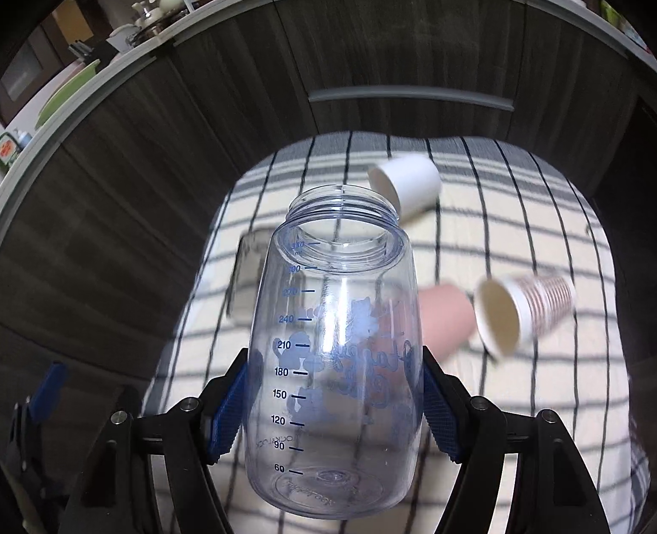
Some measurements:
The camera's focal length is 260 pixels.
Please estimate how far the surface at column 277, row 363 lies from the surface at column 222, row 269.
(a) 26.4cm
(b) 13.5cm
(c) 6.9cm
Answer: (a) 26.4cm
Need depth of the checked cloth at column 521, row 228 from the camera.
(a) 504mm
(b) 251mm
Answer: (b) 251mm
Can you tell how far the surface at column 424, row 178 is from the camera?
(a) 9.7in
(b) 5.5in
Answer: (a) 9.7in
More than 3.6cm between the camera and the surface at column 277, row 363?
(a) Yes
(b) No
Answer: (a) Yes
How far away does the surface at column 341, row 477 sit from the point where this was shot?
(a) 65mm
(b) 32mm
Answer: (a) 65mm
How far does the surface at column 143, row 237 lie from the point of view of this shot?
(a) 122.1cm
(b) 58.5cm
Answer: (b) 58.5cm
